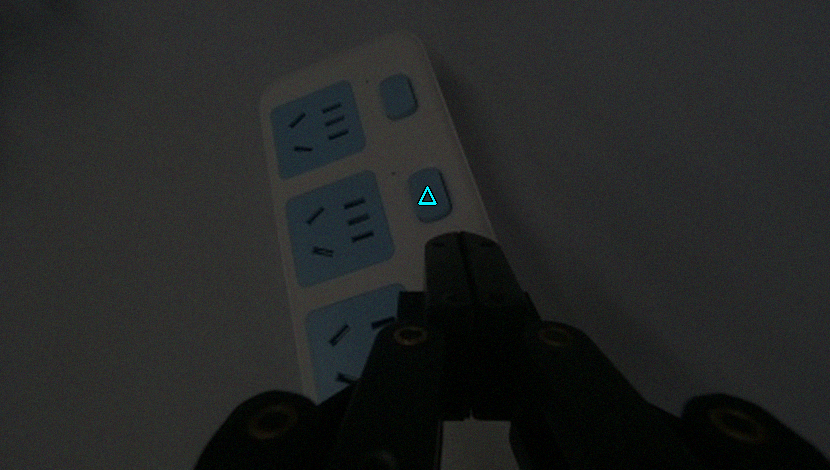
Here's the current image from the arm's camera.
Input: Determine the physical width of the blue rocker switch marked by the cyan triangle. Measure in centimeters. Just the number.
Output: 1.2
